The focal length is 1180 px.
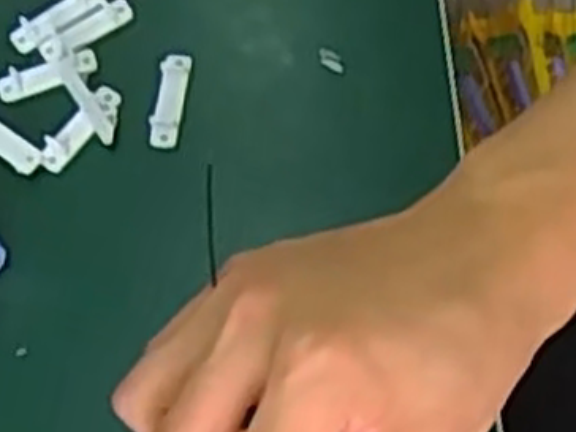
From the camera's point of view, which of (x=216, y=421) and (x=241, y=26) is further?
(x=241, y=26)

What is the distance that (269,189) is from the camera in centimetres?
41.5

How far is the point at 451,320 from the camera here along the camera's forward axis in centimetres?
31.0

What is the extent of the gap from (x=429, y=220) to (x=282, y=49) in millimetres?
125

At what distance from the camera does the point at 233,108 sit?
42.6 centimetres

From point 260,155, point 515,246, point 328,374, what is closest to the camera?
point 328,374

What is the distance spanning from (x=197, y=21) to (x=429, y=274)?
165 millimetres

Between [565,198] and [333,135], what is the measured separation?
0.108 m

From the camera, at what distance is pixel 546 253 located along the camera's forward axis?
1.090 feet

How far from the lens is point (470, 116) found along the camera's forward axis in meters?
1.174

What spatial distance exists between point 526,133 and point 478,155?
0.015 m

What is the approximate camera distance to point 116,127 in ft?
1.388

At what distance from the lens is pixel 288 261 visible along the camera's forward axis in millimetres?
325

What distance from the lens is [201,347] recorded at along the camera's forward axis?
1.054 ft

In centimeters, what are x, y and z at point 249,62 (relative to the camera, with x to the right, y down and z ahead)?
(-1.4, -5.5, 43.4)

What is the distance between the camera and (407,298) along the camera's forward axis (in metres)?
0.309

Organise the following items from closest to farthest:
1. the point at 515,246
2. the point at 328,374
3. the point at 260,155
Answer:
the point at 328,374, the point at 515,246, the point at 260,155

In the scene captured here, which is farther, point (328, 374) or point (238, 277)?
point (238, 277)

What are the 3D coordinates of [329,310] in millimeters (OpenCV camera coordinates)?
(11, 24, 298)

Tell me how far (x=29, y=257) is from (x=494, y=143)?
6.47 inches

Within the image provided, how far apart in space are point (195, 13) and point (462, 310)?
0.184 m

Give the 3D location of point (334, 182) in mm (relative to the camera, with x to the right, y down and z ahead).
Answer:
(16, -11, 414)

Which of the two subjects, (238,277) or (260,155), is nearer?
(238,277)
